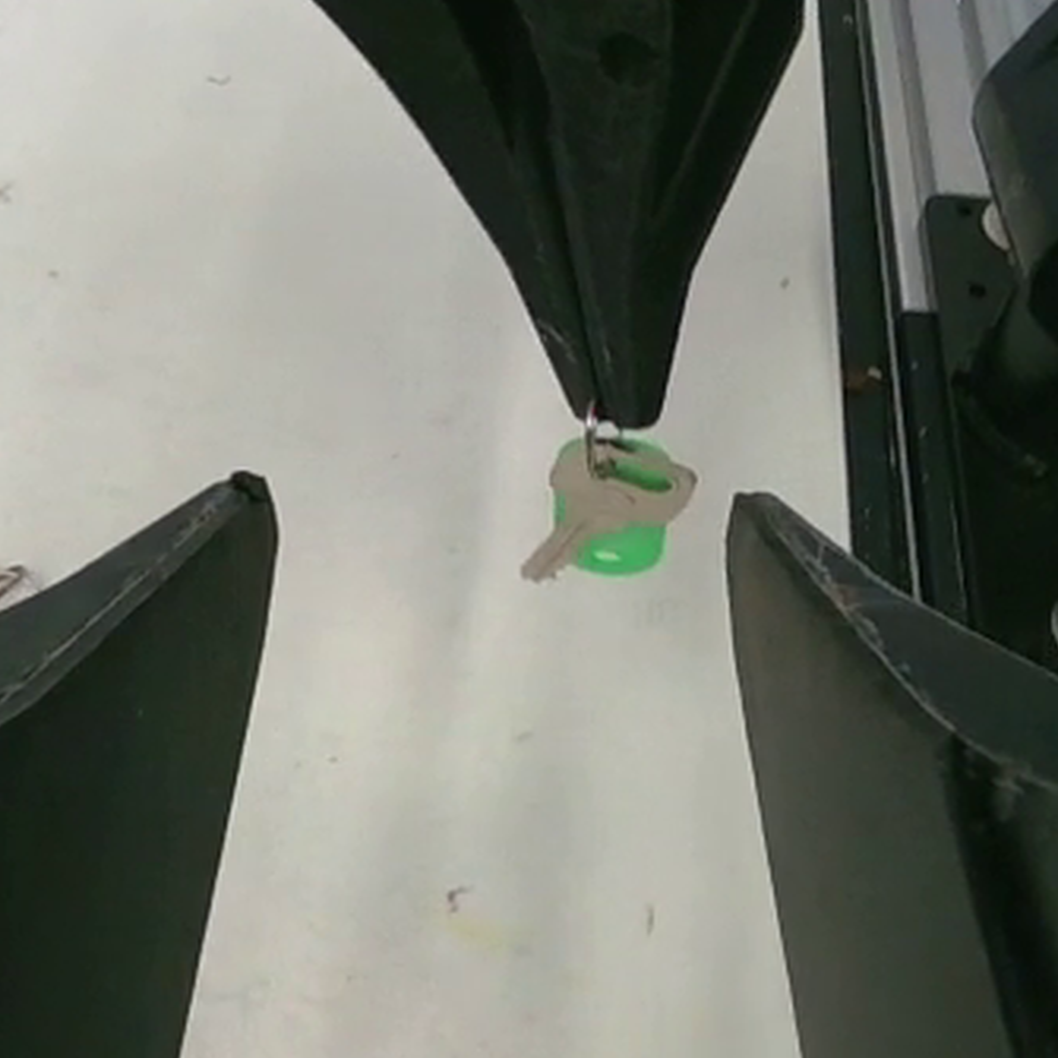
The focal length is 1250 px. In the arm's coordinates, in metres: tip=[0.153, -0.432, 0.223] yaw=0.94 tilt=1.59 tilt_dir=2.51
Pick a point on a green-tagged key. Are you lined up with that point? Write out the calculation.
Green-tagged key: at (620, 491)
Going straight down, the gripper lands at: (495, 980)
Error right in the image ≈ 0.021 m
Error up in the image ≈ 0.043 m
Image right, in the arm's axes = (cos(yaw), sin(yaw)) = (cos(0.94), sin(0.94)) = (0.590, 0.808)
Image up, in the arm's axes = (-sin(yaw), cos(yaw)) = (-0.808, 0.590)
Move = error right * image right + error up * image up = 0.021 * (0.590, 0.808) + 0.043 * (-0.808, 0.590) = (-0.022, 0.042) m
New position = tip + move = (0.153, -0.432) + (-0.022, 0.042) = (0.131, -0.390) m
Length of the move = sqrt((-0.022)^2 + 0.042^2) = 0.047 m
Lined up (within 0.02 m)? 0.047 >= 0.02, so no
